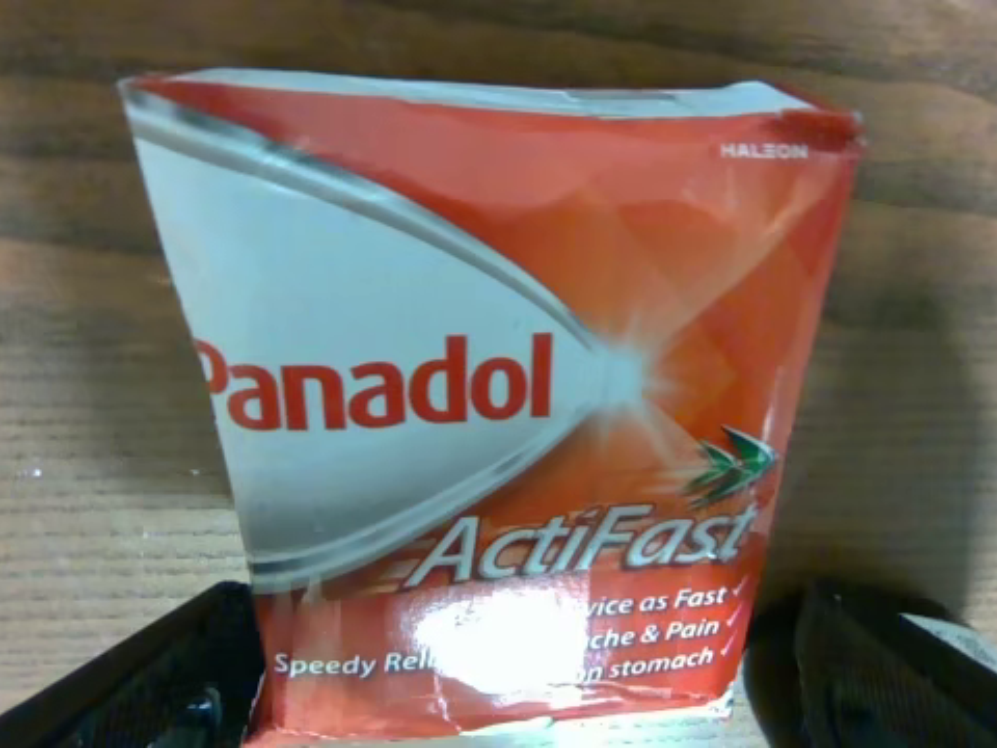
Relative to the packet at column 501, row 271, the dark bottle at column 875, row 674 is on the right in the image.
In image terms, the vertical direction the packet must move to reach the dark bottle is down.
